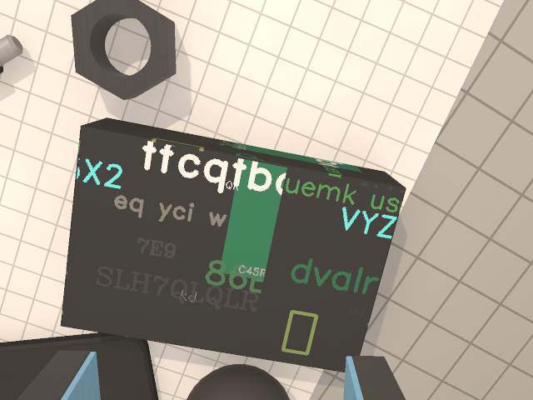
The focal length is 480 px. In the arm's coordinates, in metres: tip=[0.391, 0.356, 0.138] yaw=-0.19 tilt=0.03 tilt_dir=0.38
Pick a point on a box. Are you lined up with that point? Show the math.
Box: pixel (225, 245)
Where the gripper would land: (238, 239)
Error right in the picture: about -0.005 m
Error up in the picture: about -0.003 m
Picture right, in the arm's axes = (cos(yaw), sin(yaw)) = (cos(-0.19), sin(-0.19)) = (0.982, -0.189)
Picture up, in the arm's axes = (-sin(yaw), cos(yaw)) = (0.189, 0.982)
Move = error right * picture right + error up * picture up = -0.005 * (0.982, -0.189) + (-0.003) * (0.189, 0.982) = (-0.005, -0.002) m
Goal = tip + move = (0.391, 0.356) + (-0.005, -0.002) = (0.386, 0.354) m
Length of the move = sqrt((-0.005)^2 + (-0.002)^2) = 0.005 m
Lined up (within 0.02 m)? 0.005 < 0.02, so yes
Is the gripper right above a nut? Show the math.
Nut: pixel (94, 50)
Where the gripper would land: (238, 239)
Error right in the picture: about -0.061 m
Error up in the picture: about 0.076 m
Picture right, in the arm's axes = (cos(yaw), sin(yaw)) = (cos(-0.19), sin(-0.19)) = (0.982, -0.189)
Picture up, in the arm's axes = (-sin(yaw), cos(yaw)) = (0.189, 0.982)
Move = error right * picture right + error up * picture up = -0.061 * (0.982, -0.189) + 0.076 * (0.189, 0.982) = (-0.046, 0.086) m
Goal = tip + move = (0.391, 0.356) + (-0.046, 0.086) = (0.345, 0.442) m
Length of the move = sqrt((-0.046)^2 + 0.086^2) = 0.098 m
Lined up (within 0.02 m)? 0.098 >= 0.02, so no
